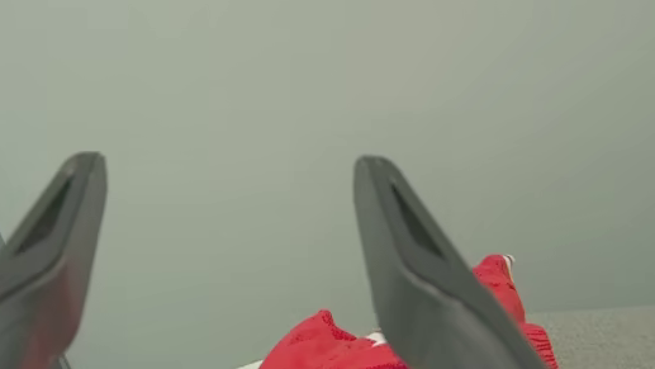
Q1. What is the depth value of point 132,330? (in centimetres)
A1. 88.6 cm

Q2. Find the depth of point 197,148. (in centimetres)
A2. 73.4 cm

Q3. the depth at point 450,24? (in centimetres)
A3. 64.1 cm

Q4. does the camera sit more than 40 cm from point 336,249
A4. yes

